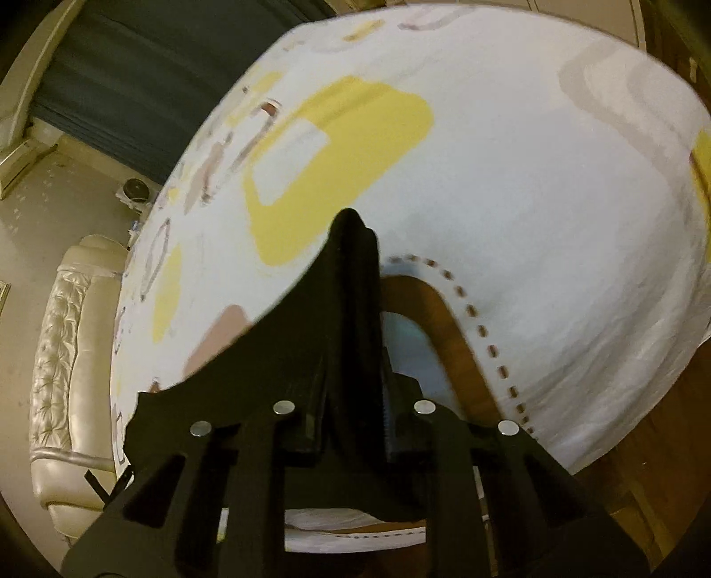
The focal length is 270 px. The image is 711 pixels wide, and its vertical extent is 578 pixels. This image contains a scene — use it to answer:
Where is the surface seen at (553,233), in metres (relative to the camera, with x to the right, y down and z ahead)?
(0.096, -0.026, 0.106)

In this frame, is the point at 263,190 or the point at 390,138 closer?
the point at 390,138

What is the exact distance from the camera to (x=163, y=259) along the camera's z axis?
0.552 m

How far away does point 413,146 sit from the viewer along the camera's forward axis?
6.90 inches

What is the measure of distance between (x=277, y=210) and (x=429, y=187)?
15.6 cm

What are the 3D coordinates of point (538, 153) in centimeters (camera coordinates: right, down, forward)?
(10.6, -7.7, 11.8)

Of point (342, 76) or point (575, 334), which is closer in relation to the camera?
point (575, 334)

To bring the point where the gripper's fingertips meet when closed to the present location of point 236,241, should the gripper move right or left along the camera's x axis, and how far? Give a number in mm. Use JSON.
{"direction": "left", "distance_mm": 140}

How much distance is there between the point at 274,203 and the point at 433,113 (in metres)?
0.174

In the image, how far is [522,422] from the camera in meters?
0.092

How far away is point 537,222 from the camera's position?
112mm

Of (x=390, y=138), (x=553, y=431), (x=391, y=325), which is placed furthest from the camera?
(x=390, y=138)

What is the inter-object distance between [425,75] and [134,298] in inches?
43.51

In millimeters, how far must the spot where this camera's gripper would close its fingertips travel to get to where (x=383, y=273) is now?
55

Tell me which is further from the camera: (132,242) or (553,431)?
(132,242)

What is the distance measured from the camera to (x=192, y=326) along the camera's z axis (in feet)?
1.015

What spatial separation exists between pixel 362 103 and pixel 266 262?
0.185 metres

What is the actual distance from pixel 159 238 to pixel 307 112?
0.693 metres

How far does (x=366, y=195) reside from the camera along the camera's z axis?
0.613 feet

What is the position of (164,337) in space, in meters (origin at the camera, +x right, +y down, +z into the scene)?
(-0.337, 0.088, 0.388)

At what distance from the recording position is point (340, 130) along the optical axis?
0.776 feet

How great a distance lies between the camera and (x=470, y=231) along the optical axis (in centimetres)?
13.4

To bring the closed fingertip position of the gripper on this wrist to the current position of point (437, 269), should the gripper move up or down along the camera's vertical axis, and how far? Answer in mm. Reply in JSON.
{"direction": "up", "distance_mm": 46}

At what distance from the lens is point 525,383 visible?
0.097 m

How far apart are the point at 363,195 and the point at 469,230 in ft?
0.278

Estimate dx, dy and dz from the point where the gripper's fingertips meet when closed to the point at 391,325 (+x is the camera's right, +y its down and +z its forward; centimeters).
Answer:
(1.8, -1.6, 1.6)

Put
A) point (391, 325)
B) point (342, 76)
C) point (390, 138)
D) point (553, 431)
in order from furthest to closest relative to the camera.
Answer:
point (342, 76) → point (390, 138) → point (391, 325) → point (553, 431)
